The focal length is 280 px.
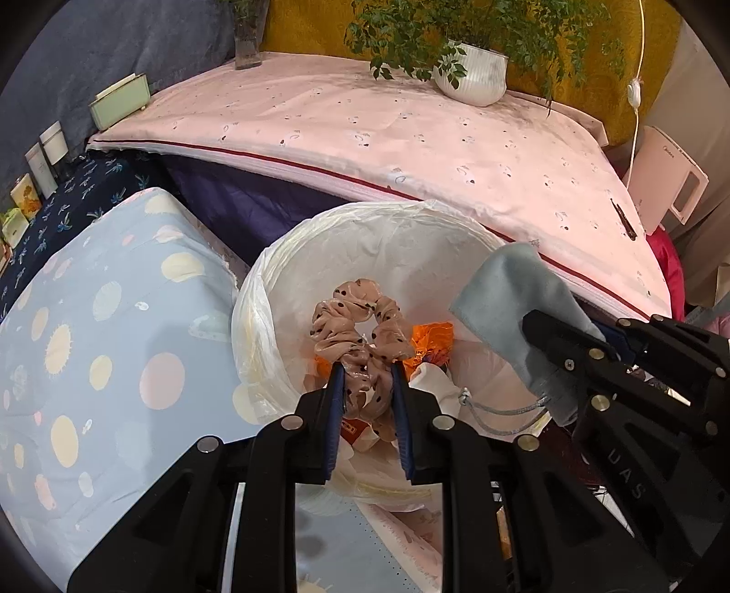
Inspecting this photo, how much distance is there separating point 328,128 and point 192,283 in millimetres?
243

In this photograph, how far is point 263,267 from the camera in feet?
0.663

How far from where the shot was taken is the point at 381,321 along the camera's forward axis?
0.138m

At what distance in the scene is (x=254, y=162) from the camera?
29.5 cm

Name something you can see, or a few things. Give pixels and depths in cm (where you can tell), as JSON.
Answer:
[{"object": "blue dotted cloth", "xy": [91, 319]}, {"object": "spotted scrunchie", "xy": [360, 328]}, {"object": "orange wrapper", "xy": [434, 337], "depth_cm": 34.3}, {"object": "lined bin", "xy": [274, 291]}]

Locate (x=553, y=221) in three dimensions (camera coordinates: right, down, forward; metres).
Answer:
(0.203, -0.080, 0.248)

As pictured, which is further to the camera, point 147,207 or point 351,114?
point 351,114

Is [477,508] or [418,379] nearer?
[477,508]

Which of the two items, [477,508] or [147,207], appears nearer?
[477,508]

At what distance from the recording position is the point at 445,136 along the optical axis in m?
0.337

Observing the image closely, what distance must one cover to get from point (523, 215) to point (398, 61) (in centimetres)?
41.2

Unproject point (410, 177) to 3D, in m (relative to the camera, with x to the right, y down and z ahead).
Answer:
(0.043, -0.116, 0.255)

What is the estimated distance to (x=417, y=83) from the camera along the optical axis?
515 millimetres

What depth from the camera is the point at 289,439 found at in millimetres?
70

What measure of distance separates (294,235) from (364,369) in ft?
0.501

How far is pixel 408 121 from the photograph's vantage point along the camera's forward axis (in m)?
0.357

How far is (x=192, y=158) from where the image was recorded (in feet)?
1.084

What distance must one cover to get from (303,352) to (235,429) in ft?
0.496
